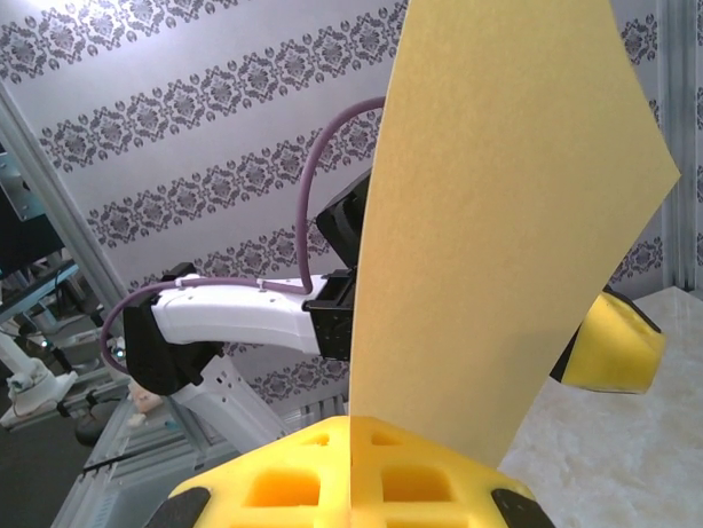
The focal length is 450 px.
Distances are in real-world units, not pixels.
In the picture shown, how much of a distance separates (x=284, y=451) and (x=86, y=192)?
77.0 cm

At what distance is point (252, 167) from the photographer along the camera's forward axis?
73.2 cm

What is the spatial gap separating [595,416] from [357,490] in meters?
0.74

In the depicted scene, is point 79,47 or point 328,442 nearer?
point 328,442

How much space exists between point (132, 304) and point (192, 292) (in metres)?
0.06

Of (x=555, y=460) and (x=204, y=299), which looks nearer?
(x=204, y=299)

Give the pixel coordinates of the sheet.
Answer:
[499,220]

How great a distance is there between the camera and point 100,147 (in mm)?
689

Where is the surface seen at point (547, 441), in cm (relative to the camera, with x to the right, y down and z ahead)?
(29.2, 26.5, 66.2)

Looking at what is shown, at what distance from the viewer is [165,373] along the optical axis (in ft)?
1.58

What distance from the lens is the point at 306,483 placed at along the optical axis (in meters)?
0.07

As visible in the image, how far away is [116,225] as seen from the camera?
735 mm

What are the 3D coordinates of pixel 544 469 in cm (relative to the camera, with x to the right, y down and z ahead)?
(27.2, 28.9, 62.5)

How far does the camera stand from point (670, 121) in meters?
0.78

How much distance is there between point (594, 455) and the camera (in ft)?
2.03

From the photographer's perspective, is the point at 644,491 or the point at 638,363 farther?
the point at 644,491

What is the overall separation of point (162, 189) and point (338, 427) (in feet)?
2.38

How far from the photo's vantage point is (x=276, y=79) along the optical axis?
0.69 meters
